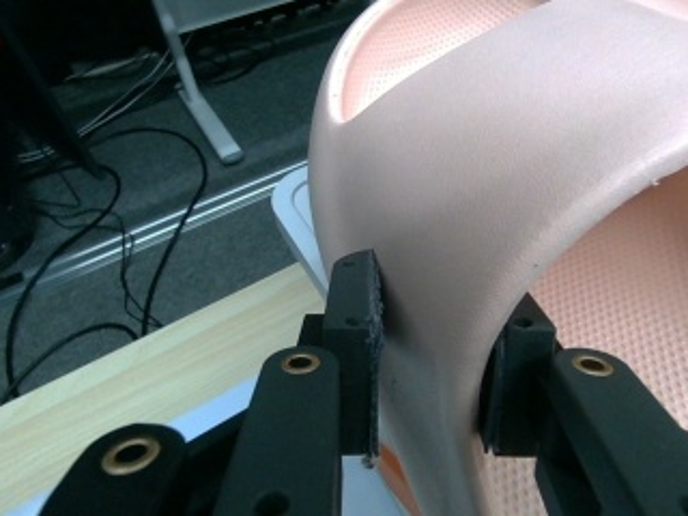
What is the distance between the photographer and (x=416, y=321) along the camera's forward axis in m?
0.089

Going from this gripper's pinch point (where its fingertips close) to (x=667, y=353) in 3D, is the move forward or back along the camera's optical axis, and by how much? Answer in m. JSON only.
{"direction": "forward", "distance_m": 0.050}

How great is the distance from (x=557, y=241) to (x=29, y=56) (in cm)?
129.8

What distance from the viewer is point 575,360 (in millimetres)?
70

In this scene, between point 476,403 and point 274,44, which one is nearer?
point 476,403

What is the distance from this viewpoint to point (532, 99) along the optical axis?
87 millimetres

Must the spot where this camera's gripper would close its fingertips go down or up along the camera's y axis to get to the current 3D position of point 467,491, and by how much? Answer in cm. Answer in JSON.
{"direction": "down", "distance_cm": 3.5}

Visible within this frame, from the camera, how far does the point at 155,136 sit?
1.614 meters

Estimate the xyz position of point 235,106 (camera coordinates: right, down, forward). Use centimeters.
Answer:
(-38.3, -54.0, 169.1)

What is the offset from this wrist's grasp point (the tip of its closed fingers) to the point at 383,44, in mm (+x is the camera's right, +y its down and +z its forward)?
(-2, -89, 64)

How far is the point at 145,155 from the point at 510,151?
5.434 ft

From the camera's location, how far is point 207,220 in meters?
1.378

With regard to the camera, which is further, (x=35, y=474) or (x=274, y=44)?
(x=274, y=44)

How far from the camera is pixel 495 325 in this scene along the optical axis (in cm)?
7.6

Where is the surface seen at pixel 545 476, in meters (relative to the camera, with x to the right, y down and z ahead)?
(0.032, 0.034, 0.071)

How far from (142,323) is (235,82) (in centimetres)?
100.9

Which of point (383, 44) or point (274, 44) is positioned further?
point (274, 44)

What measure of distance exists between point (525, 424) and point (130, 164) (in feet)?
5.444

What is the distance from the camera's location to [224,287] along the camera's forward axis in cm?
124.1

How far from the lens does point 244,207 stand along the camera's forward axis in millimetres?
1399

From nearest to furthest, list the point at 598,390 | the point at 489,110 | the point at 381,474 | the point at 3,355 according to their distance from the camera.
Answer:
1. the point at 598,390
2. the point at 489,110
3. the point at 381,474
4. the point at 3,355

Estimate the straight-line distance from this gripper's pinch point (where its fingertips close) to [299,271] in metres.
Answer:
0.327

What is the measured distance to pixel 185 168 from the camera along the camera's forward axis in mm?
1514

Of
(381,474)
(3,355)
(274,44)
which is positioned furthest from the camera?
(274,44)

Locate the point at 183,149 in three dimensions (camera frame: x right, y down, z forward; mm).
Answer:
(-521, -356, 1566)

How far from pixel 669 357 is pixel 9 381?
4.377ft
